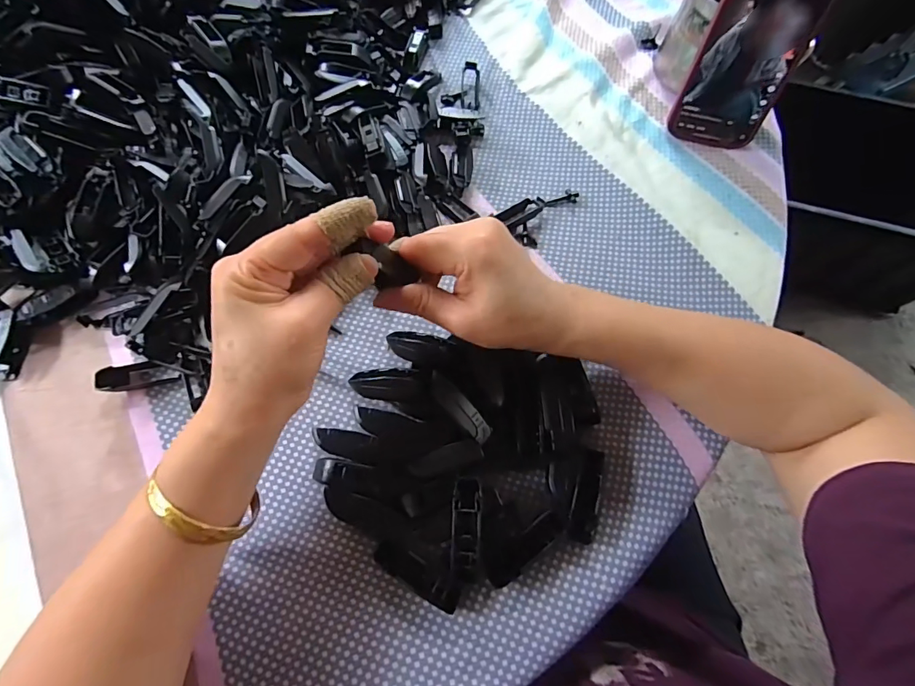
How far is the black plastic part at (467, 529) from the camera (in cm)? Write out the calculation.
Edges: (467, 478), (464, 582)
True size ≈ 6.1 cm
Apparent size = √((467 − 464)² + (582 − 478)²) = 104 px
Focal length ≈ 450 px
Depth = focal length × true size / apparent size = 450 × 6.1 / 104 = 26.4 cm
